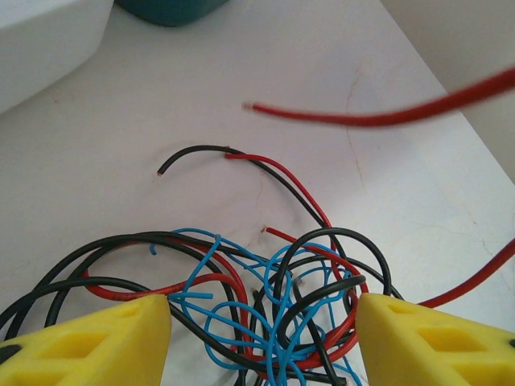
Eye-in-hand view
Operator: wrist view, how much up or down to line the jaws with the ribbed white plastic tub at [49, 36]?
Robot: 7.4 cm up
Operator: Find: distance between gripper tips and the teal bin at [162, 12].
Robot: 20.5 cm
Operator: Ignoring left-right and up-down, how far ahead of the fingers along the gripper's pointing direction is the ribbed white plastic tub at [49, 36]?
Robot: 6.7 cm
Operator: How far left or right of the fingertips is the ribbed white plastic tub at [49, 36]?
Robot: 8.3 cm left
